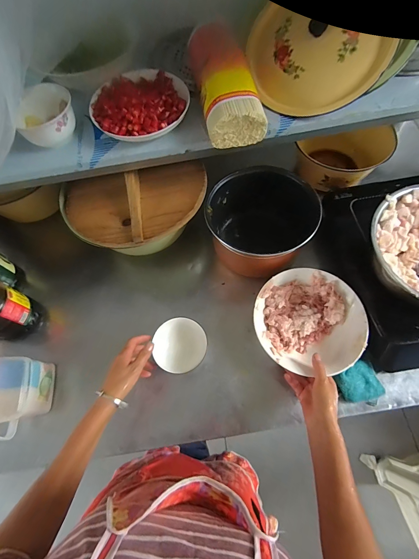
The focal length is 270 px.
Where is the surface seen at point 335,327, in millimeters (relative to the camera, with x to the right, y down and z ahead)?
(265, 100, 578)

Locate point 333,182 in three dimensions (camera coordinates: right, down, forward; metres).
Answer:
(0.301, -0.236, 0.667)

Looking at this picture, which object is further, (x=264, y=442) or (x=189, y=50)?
(x=264, y=442)

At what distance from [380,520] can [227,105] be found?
4.941 ft

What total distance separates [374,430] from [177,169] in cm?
127.9

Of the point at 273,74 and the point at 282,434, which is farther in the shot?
the point at 282,434

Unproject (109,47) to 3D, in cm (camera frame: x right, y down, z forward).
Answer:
(-17.9, -41.5, 49.1)

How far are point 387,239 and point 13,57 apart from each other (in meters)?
0.625

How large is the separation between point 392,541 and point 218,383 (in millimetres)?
1109

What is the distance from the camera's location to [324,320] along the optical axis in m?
0.564

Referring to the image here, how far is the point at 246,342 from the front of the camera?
58.9cm

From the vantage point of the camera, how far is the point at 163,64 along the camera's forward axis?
567 mm

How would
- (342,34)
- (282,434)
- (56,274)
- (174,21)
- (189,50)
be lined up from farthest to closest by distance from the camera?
(282,434) > (56,274) > (174,21) > (189,50) > (342,34)

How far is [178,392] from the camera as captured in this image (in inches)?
22.82

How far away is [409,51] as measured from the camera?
45.1 centimetres

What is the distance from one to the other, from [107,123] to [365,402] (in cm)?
69.4

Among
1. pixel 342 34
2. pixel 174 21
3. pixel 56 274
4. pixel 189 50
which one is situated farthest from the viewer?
pixel 56 274

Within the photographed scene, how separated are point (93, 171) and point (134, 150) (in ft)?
0.281

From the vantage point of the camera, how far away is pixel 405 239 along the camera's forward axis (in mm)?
529

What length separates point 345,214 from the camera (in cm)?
63.8

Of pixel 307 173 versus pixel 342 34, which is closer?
pixel 342 34

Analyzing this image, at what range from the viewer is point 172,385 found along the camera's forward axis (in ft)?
1.919

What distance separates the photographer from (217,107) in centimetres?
43.2
